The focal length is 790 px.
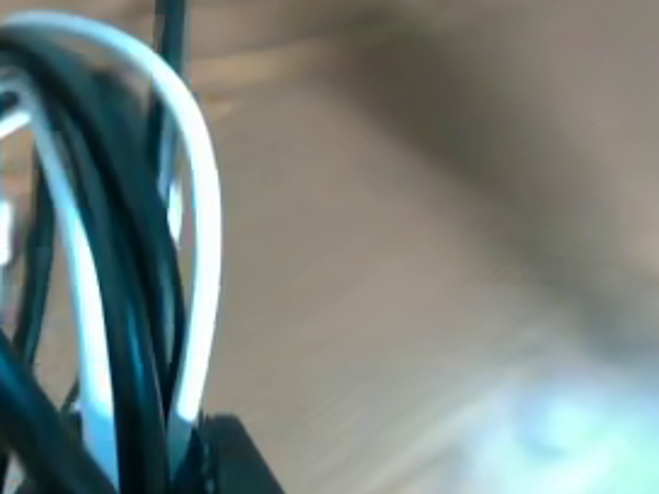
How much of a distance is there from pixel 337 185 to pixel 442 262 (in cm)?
7.1

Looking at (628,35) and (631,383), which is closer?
(631,383)

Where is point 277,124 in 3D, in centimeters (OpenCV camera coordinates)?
(-2.4, -5.5, 35.5)

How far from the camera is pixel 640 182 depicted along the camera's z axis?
0.57 m

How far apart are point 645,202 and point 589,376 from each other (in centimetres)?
15.9

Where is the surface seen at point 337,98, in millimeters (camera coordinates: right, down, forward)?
(3, -73, 389)

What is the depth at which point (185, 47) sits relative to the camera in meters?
0.33

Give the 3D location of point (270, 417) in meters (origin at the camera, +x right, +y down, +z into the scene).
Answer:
(-0.024, 0.066, 0.312)

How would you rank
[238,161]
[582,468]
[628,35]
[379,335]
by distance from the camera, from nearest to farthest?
[238,161] → [379,335] → [582,468] → [628,35]

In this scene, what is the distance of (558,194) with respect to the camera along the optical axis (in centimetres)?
49.9

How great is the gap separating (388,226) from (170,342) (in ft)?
1.01

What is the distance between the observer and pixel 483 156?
0.46 meters

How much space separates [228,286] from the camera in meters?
0.31

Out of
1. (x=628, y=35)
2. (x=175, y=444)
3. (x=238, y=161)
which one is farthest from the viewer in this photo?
(x=628, y=35)

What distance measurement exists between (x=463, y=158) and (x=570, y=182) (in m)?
0.10

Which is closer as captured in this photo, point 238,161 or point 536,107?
point 238,161

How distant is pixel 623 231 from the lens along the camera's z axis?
1.770ft

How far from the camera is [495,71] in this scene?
0.49 meters

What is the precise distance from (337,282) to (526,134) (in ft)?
0.65

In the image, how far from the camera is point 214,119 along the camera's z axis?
33.0cm

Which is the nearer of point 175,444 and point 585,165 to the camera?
point 175,444

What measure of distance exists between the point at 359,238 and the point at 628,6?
1.293 feet

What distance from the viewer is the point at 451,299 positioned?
1.333 ft
